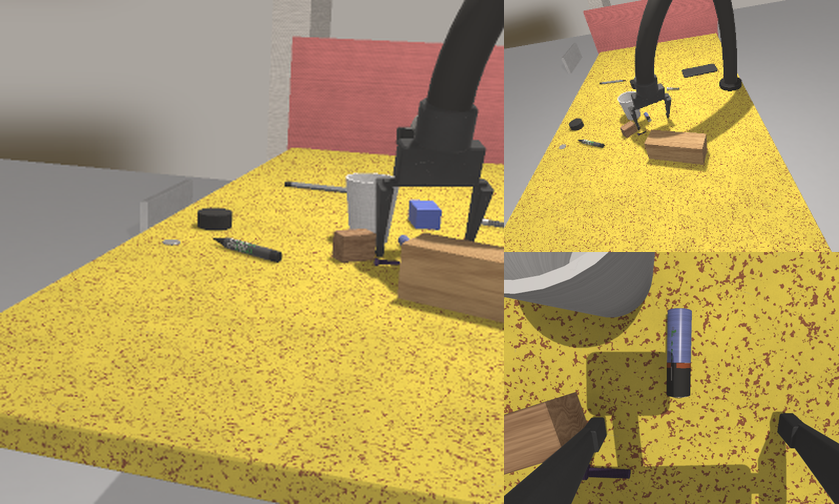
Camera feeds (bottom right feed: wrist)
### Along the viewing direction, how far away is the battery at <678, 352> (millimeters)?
Roughly 124 millimeters

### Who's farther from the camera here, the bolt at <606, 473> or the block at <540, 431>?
The bolt

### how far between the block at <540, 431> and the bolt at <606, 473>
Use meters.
Roughly 0.051 meters

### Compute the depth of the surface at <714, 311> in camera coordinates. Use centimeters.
Roughly 13.6 centimeters

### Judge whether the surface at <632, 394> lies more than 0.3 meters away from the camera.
Nope

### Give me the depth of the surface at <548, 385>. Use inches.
Roughly 5.5 inches

